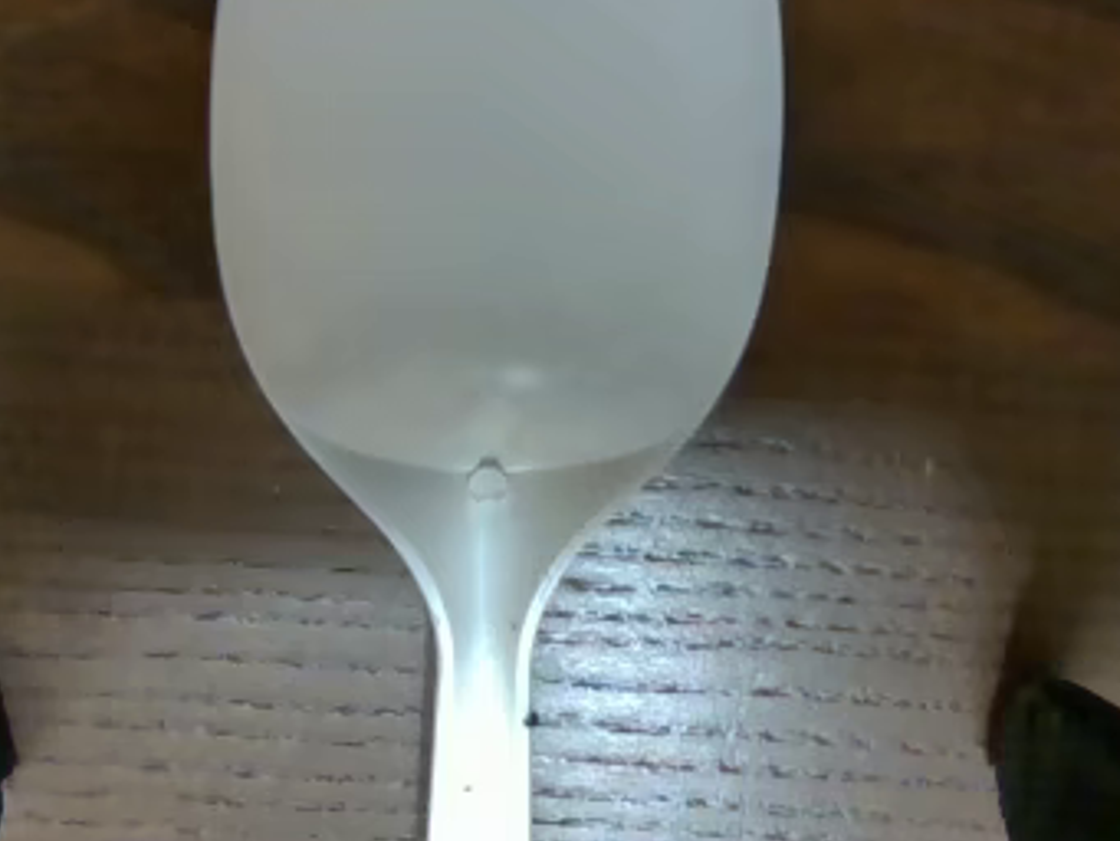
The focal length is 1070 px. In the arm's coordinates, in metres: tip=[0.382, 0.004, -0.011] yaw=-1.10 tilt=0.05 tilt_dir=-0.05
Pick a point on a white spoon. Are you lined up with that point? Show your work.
White spoon: at (497, 96)
Going straight down, the gripper lands at: (477, 737)
Gap right in the picture: about 0.001 m
Gap up in the picture: about 0.057 m
Picture right, in the arm's axes = (cos(yaw), sin(yaw)) = (cos(-1.10), sin(-1.10)) = (0.454, -0.891)
Picture up, in the arm's axes = (-sin(yaw), cos(yaw)) = (0.891, 0.454)
Move = gap right * picture right + gap up * picture up = 0.001 * (0.454, -0.891) + 0.057 * (0.891, 0.454) = (0.051, 0.025) m
Goal = tip + move = (0.382, 0.004) + (0.051, 0.025) = (0.433, 0.029) m
Distance to move = sqrt(0.051^2 + 0.025^2) = 0.057 m
Lined up (within 0.02 m)? 0.057 >= 0.02, so no
